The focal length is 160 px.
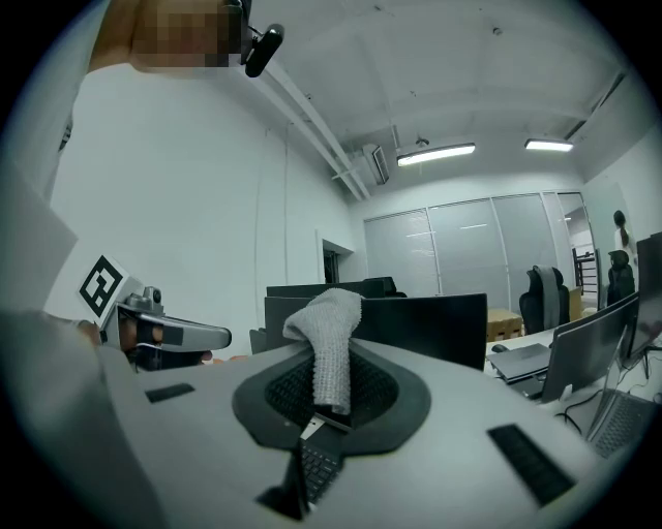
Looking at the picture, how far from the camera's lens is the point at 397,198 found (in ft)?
8.96

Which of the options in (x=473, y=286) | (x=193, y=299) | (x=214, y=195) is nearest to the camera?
(x=193, y=299)

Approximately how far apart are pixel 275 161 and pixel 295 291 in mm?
1400

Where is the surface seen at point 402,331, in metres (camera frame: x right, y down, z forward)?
(0.114, 0.112, 0.236)

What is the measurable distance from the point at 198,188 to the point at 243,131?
764 mm

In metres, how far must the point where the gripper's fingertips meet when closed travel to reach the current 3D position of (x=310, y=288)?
0.60

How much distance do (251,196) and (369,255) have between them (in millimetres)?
2268

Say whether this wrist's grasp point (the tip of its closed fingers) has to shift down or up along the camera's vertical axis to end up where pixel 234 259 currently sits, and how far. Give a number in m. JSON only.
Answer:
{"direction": "up", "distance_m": 0.081}

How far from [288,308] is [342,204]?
9.298ft

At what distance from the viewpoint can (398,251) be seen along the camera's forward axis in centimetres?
267.9

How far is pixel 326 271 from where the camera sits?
9.027ft

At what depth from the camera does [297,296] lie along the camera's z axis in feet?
2.39

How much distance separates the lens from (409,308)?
236 mm

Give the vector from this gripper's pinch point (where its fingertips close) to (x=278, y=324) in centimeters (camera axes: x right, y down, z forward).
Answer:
(-15.4, 12.3, 31.4)

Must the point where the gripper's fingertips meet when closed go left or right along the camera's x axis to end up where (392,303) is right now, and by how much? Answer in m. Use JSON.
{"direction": "right", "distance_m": 0.106}

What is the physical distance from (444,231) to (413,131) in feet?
6.11

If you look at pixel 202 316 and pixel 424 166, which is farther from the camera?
pixel 424 166

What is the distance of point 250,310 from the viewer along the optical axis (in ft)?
3.29

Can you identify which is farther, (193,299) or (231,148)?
(231,148)

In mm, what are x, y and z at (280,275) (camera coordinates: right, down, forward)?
(-460, 98, 1301)

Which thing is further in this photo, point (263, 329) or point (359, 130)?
point (359, 130)

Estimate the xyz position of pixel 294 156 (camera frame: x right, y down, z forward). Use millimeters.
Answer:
(-490, -1316, 1664)

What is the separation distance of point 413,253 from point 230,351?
2777 millimetres

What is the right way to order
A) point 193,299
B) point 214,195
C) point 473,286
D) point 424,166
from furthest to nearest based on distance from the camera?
point 424,166 → point 473,286 → point 214,195 → point 193,299

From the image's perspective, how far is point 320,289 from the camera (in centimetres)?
67.4

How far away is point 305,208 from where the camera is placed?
1.76 m

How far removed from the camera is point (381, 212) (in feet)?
9.39
